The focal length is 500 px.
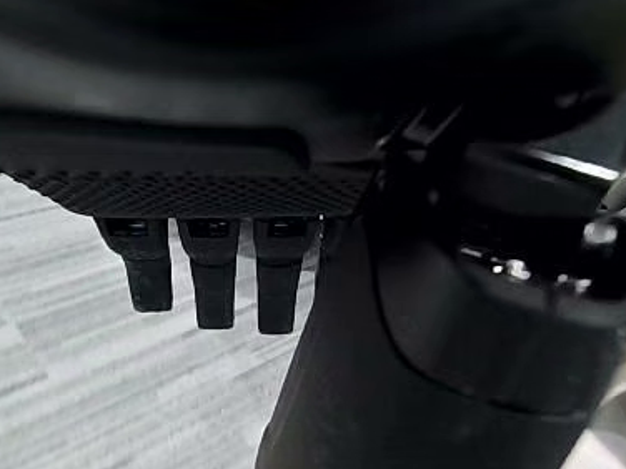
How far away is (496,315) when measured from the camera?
52 millimetres

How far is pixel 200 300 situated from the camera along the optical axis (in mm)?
190

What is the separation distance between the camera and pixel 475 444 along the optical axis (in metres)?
0.057

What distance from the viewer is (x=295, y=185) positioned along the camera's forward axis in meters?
0.072

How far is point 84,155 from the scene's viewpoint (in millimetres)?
61

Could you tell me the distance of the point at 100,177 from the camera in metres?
0.072

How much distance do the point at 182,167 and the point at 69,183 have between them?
0.83 inches

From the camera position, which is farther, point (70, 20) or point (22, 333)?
point (22, 333)

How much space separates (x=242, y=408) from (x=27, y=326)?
0.325 meters

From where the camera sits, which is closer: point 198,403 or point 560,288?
point 560,288

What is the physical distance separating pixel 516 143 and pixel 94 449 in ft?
2.121

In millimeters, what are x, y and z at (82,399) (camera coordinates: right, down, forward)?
(-301, 215, 611)

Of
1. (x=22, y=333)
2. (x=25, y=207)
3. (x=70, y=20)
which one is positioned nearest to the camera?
(x=70, y=20)

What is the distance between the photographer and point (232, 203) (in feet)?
0.273

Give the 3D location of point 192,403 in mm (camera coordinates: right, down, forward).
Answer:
(-166, 233, 661)

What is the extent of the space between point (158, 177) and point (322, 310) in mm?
30

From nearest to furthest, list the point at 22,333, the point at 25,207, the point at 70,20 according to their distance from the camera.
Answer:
the point at 70,20 → the point at 22,333 → the point at 25,207

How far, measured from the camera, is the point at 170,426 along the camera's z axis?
62.4 centimetres

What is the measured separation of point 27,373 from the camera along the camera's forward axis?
2.010ft

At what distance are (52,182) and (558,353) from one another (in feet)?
0.230

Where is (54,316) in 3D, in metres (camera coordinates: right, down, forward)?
(-0.376, 0.118, 0.691)

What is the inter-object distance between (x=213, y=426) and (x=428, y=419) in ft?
2.139

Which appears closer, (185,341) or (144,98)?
(144,98)
